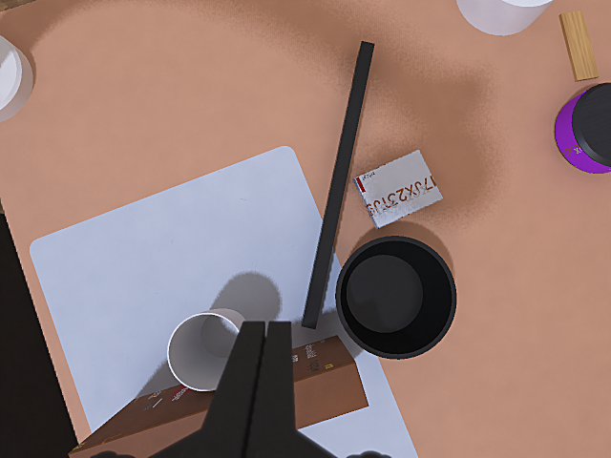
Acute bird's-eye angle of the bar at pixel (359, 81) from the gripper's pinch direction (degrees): 78°
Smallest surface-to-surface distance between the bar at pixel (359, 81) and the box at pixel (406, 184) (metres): 0.008 m
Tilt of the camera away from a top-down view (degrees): 6°
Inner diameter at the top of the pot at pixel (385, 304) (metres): 0.097 m
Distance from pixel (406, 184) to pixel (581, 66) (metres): 0.231 m
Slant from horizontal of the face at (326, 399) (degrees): 0°
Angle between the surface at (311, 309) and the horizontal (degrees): 1°
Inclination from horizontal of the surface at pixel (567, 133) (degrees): 90°
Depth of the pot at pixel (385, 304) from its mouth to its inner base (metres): 0.045 m
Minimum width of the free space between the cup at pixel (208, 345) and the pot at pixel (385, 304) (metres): 0.079 m
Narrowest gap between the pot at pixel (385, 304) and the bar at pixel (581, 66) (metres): 0.254 m
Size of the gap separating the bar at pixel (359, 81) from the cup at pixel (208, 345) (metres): 0.048 m
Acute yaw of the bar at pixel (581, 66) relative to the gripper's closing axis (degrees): 80°
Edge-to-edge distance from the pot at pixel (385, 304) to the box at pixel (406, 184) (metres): 0.019 m
